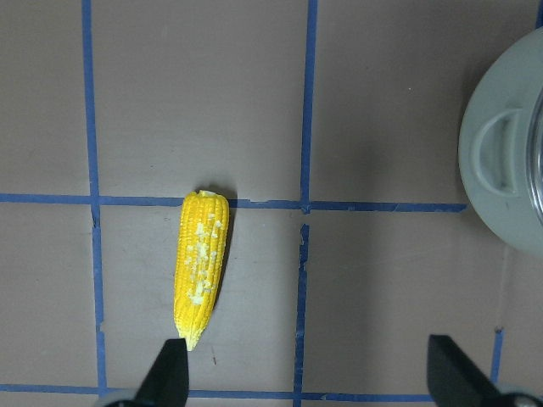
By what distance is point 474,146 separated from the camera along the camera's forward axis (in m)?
0.314

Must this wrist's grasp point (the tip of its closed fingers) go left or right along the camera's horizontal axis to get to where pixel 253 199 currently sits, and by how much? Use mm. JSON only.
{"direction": "left", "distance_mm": 36}

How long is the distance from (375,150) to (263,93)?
5.43 inches

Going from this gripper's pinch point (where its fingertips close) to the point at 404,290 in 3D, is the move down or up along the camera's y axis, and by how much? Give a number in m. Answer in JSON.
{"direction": "down", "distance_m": 0.043}

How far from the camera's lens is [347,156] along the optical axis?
437mm

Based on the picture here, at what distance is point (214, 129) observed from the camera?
43.2cm

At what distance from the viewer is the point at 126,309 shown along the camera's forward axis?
1.532 ft

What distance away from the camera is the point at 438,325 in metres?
0.469

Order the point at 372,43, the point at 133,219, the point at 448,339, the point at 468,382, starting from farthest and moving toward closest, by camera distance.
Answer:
the point at 133,219 > the point at 372,43 > the point at 448,339 > the point at 468,382

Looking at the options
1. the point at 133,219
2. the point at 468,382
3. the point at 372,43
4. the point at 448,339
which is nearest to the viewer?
the point at 468,382

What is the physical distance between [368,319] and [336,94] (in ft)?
0.863

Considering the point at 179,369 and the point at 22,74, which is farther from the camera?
the point at 22,74

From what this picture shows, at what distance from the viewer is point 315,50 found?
418mm

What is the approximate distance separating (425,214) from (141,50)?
360 mm

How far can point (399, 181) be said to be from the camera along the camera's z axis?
0.441m

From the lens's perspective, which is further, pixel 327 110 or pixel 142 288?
pixel 142 288

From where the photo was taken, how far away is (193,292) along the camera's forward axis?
0.416 metres

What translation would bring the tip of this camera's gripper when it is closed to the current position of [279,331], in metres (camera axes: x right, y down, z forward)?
(-0.006, 0.095, 0.311)

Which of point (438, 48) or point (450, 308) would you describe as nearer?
point (438, 48)

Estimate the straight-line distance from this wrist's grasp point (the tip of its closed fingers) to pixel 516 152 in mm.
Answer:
255

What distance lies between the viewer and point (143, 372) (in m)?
0.480

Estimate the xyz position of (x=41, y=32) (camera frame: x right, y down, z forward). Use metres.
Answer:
(-0.247, -0.183, 0.415)

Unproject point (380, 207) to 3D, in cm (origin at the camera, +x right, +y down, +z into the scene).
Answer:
(12.1, 0.3, 44.6)

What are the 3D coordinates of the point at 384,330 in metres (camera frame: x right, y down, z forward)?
(0.132, 0.150, 0.470)

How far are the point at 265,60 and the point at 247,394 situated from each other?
0.393 meters

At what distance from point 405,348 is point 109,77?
46.0 centimetres

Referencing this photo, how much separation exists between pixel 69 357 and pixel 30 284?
0.331 feet
